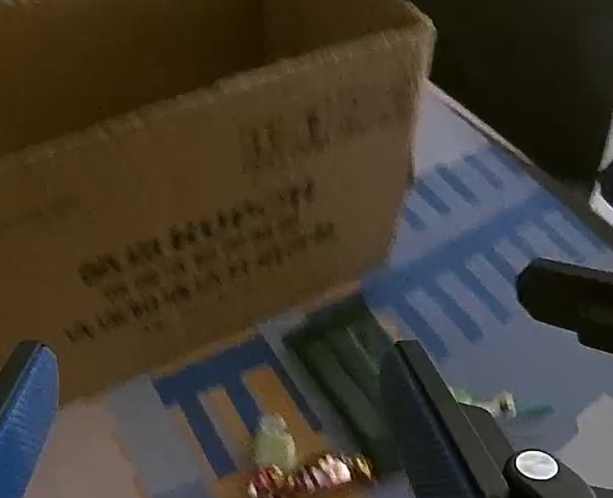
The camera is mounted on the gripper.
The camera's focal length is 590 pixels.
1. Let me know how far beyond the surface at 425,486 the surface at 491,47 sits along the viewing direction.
61.8 cm
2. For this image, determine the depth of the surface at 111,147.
17.7 cm
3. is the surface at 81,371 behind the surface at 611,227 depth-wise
no
